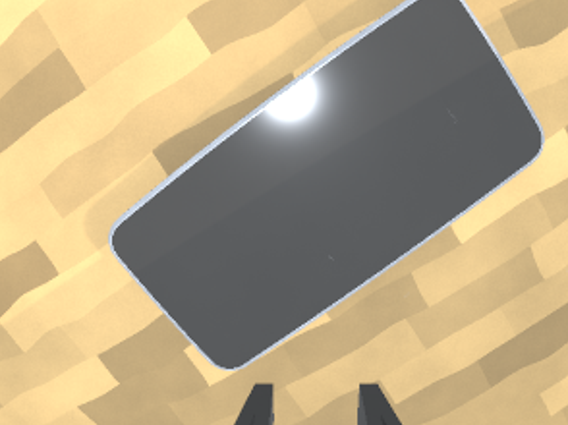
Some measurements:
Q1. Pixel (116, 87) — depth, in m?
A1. approx. 0.188 metres

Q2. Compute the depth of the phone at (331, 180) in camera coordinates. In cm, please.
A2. approx. 18.9 centimetres

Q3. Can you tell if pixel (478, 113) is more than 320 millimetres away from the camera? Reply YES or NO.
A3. NO

